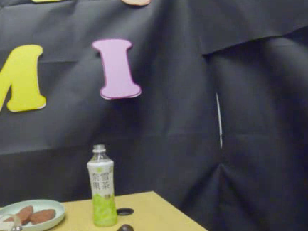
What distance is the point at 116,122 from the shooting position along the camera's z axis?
878 millimetres

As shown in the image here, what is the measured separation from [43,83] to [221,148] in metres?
0.792

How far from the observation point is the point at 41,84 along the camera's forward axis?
782 millimetres

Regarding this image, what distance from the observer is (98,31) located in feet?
3.010

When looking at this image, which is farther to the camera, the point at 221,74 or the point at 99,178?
the point at 221,74

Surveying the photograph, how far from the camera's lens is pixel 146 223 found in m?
0.478

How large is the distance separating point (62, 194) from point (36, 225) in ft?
1.194

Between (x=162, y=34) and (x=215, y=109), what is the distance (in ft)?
1.492

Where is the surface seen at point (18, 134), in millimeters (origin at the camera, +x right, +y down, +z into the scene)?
(-476, 59, 716)

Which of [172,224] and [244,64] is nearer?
[172,224]

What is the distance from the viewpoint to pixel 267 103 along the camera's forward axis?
777mm

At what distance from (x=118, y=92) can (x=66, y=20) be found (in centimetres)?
44.6

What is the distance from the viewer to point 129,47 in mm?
946

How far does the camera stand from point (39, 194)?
2.317 ft

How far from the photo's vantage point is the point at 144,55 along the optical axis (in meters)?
0.955

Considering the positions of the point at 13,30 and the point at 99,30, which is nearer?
the point at 13,30

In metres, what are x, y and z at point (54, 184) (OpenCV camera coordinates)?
(-0.359, 0.280, 0.738)
